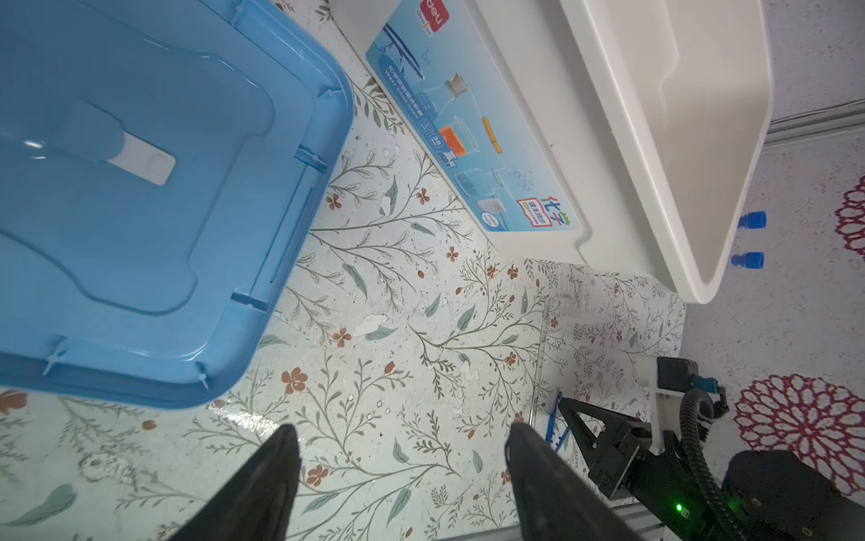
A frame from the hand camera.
- If the camera pans steadily, which direction, left or right, makes the lid at (141, 210) drop out of view soonest? Answer in JSON.
- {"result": "right"}
- Turn this picture through a full turn: is the lid at (141, 210) then on the right or left of it? Answer in JSON.
- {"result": "left"}
